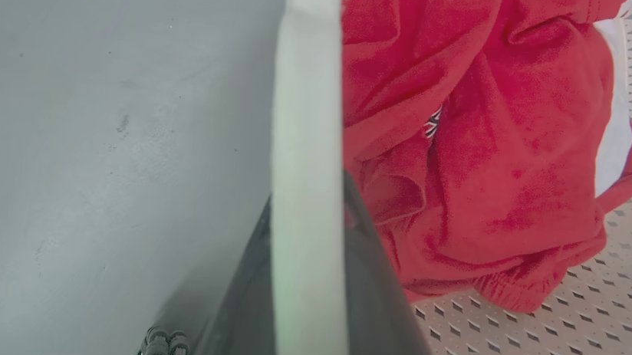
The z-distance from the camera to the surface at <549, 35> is 20.1 cm.
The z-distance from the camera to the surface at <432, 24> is 18.5 cm.
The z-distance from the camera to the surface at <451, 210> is 20.1 cm.
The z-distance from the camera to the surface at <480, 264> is 22.7 cm.
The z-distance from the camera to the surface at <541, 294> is 24.3 cm.
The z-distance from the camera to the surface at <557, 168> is 20.9 cm.
